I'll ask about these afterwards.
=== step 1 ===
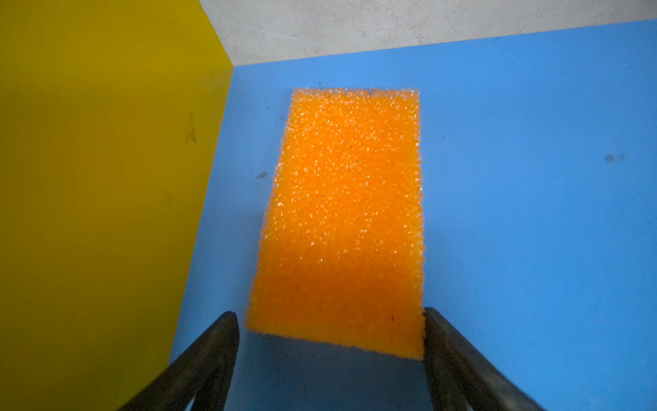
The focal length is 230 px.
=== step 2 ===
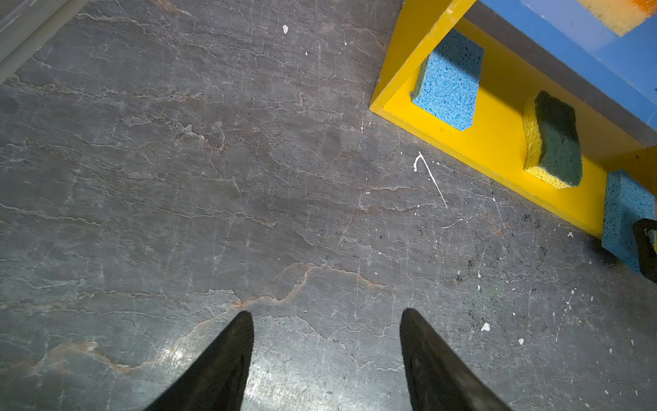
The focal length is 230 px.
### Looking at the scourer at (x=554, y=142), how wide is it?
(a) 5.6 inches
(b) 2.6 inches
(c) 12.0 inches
(b)

